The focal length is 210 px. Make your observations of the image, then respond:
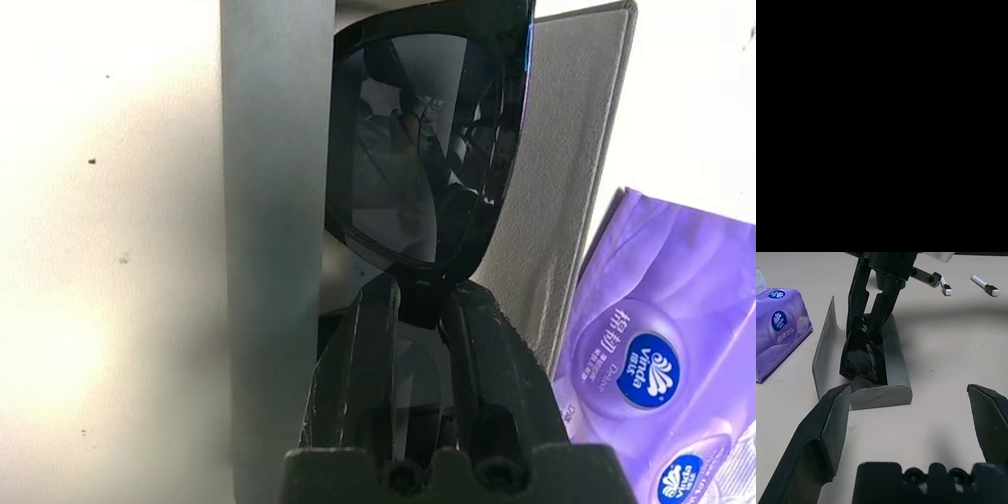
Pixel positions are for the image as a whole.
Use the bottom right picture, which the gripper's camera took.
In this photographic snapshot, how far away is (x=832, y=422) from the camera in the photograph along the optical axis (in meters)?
0.093

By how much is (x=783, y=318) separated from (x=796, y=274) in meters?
0.399

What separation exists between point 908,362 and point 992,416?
0.160 m

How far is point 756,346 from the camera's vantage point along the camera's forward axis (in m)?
0.226

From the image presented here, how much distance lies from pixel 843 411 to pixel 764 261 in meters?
0.834

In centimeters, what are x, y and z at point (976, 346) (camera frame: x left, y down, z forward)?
(-12.3, -4.1, 25.8)

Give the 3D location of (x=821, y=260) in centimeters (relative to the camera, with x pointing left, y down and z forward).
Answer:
(19.8, -39.2, 69.4)

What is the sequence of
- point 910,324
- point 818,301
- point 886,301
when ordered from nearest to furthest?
point 886,301 < point 910,324 < point 818,301

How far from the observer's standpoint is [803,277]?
551mm

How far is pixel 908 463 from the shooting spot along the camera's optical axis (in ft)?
0.508

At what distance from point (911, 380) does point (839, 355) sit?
0.101 m

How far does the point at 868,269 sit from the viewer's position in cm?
19.4

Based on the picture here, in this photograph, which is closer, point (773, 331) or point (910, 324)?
point (773, 331)

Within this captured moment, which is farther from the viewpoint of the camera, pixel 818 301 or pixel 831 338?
pixel 818 301

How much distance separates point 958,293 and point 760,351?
13.94 inches

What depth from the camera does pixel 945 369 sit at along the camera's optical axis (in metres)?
0.230

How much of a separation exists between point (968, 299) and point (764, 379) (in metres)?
0.351

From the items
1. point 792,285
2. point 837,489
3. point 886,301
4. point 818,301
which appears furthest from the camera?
point 792,285

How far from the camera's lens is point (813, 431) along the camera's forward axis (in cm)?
8.2

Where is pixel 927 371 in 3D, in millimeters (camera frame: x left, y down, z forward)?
(-52, -7, 230)

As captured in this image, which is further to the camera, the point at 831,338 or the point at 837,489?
the point at 831,338

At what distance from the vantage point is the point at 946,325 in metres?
0.304

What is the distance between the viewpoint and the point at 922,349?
263mm
